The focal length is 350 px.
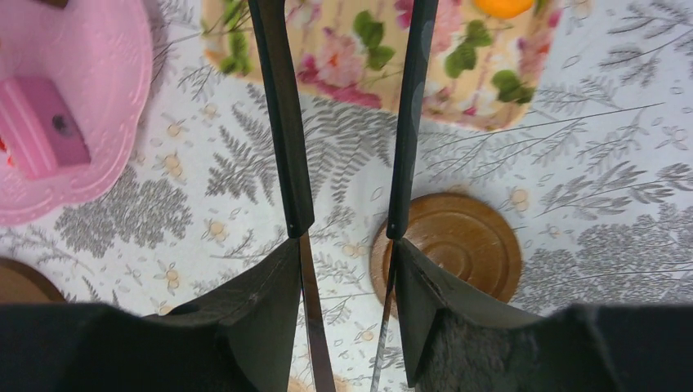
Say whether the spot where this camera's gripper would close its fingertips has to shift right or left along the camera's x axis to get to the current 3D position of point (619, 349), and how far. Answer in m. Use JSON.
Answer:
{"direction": "right", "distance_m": 0.025}

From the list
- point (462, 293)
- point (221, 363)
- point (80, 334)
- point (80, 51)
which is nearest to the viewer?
point (80, 334)

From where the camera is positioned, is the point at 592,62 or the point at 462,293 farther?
the point at 592,62

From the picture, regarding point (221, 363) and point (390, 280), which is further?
point (390, 280)

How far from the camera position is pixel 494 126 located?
22.3 cm

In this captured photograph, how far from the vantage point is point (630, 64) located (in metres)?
0.221

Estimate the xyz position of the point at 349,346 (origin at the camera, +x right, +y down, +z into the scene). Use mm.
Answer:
(0, 123, 295)

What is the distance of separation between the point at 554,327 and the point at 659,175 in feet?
0.909

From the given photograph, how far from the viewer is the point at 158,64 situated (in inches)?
9.75

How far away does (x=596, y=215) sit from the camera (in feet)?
0.815

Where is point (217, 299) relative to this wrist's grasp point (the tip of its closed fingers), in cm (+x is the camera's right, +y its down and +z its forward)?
(-3.0, 0.5, -6.8)

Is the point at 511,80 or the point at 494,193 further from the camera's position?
the point at 494,193

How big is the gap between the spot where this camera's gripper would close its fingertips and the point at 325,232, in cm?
12.2

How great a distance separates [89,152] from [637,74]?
0.383 meters

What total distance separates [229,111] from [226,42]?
4.5 cm

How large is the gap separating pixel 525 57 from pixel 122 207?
31.2 cm

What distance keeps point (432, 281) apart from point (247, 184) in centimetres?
20.1

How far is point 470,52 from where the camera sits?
22.5 centimetres

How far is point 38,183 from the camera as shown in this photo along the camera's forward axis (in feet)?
0.887

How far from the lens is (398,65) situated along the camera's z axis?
0.230 m

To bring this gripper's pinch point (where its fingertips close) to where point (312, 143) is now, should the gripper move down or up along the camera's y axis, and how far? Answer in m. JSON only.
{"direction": "up", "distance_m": 0.059}

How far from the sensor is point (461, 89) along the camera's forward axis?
0.758ft

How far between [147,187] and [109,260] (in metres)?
0.079

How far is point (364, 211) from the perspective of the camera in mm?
263

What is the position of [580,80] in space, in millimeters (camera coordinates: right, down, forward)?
(149, -78, 227)

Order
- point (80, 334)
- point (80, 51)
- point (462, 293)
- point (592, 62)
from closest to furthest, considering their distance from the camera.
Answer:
point (80, 334) → point (462, 293) → point (592, 62) → point (80, 51)

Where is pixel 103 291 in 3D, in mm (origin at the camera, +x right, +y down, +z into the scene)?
(-213, 80, 303)
